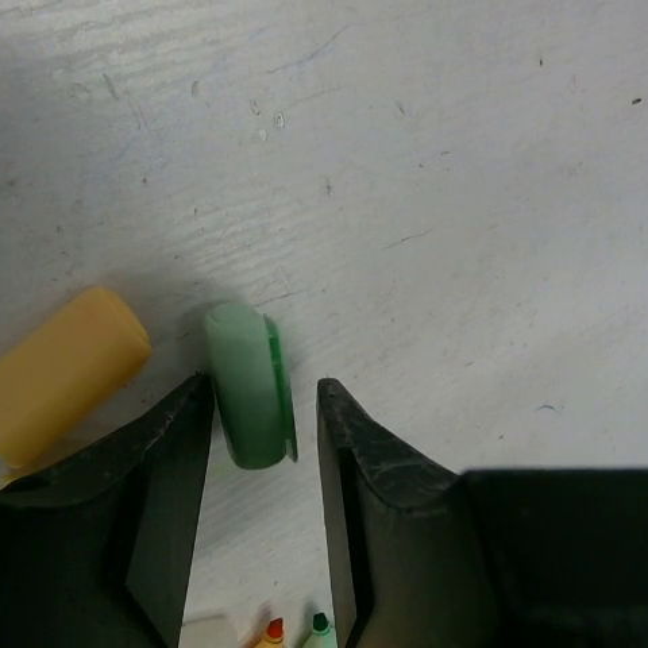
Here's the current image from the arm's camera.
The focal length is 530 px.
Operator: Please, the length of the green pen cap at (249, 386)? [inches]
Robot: 1.9 in or so.
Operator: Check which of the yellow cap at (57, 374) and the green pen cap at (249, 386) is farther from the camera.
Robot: The green pen cap, by depth.
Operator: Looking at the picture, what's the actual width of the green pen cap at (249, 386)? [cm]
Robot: Roughly 2.0 cm.
